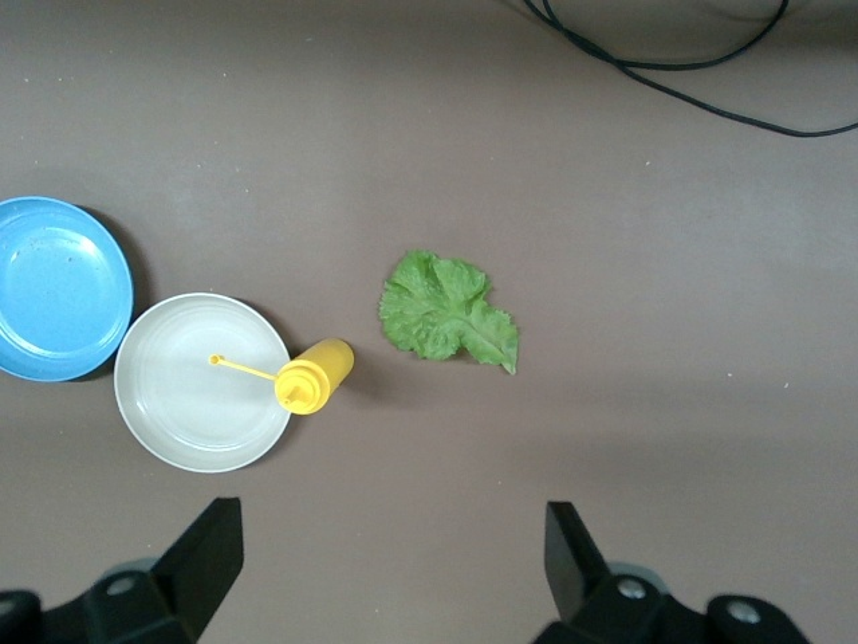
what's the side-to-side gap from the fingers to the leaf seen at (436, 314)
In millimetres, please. 19 mm right
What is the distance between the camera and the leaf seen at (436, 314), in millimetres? around 557 mm
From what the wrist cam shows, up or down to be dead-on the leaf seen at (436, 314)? up
